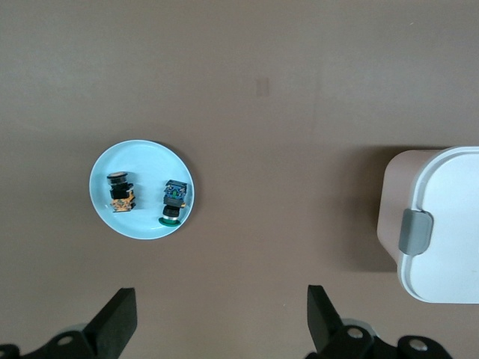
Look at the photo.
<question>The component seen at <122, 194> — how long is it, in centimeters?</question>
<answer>Maybe 6.8 cm.</answer>
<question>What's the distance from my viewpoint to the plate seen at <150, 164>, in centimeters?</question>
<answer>It's about 51.7 cm away.</answer>
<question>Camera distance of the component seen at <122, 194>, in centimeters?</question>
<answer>49.9 cm.</answer>
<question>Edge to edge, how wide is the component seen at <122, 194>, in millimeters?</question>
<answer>I'd say 38 mm.</answer>
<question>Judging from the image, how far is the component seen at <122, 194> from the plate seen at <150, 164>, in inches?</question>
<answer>Straight line: 2.8 in.</answer>
